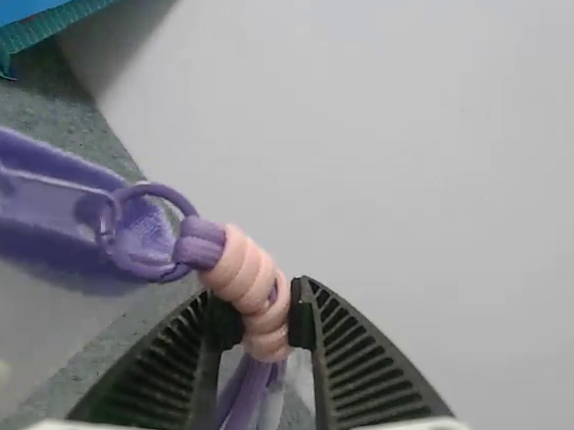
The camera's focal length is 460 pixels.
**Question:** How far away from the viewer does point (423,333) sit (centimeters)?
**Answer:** That's 41.8 cm.

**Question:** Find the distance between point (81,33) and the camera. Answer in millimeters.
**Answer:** Maybe 525 mm.

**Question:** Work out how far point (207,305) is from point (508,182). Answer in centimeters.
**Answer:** 32.6 cm

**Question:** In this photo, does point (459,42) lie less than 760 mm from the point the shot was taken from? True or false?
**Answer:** true

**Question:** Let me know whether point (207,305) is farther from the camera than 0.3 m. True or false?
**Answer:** false

